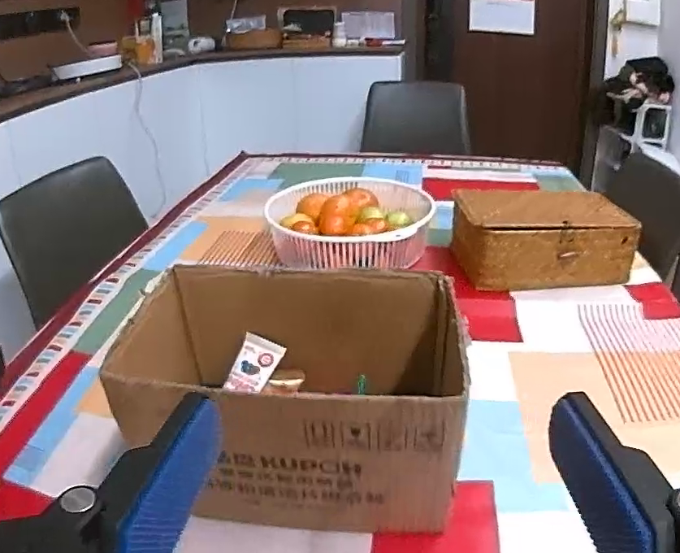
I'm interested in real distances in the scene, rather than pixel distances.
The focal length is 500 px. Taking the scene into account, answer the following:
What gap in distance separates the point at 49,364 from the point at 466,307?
52.1 cm

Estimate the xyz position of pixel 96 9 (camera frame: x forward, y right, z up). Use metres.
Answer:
(1.803, -1.109, 1.156)

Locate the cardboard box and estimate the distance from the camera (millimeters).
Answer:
(330,463), 302 millimeters

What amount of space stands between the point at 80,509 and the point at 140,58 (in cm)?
200.7

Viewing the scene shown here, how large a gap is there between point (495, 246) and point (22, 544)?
0.621 meters

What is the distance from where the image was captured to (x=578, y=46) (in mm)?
2153

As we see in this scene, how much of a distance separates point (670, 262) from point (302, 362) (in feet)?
2.098

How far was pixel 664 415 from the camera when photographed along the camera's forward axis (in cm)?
41.9

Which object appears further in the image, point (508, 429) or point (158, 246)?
point (158, 246)

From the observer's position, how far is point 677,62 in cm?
172.3

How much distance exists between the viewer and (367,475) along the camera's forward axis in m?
0.304

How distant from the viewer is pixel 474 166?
3.893 ft

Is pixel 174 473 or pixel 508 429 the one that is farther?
pixel 508 429

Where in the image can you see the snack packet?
(254, 363)

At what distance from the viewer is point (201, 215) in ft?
3.112

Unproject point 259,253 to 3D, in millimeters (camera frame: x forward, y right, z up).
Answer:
(792, -128, 36)

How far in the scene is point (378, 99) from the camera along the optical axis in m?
1.784

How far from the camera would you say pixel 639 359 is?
50.0cm

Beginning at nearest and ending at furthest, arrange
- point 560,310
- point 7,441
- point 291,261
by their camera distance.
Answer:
point 7,441 → point 560,310 → point 291,261
